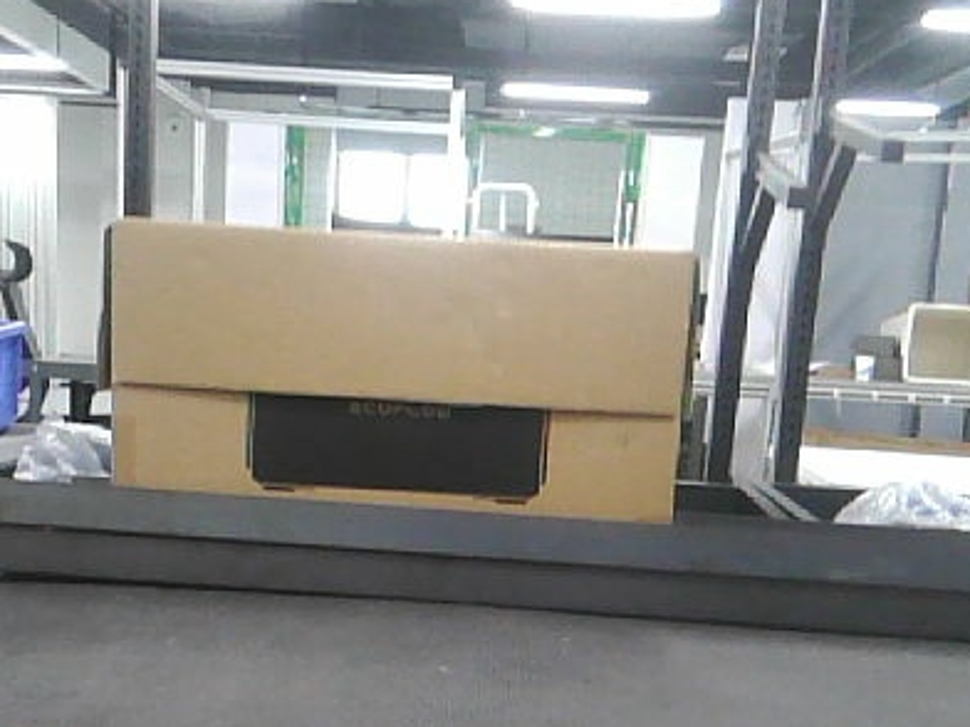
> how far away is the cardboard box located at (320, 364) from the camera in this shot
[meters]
Roughly 0.941 m.
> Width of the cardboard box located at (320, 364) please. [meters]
I'd estimate 0.207 m.
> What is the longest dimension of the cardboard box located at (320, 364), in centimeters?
43.8 cm end to end.
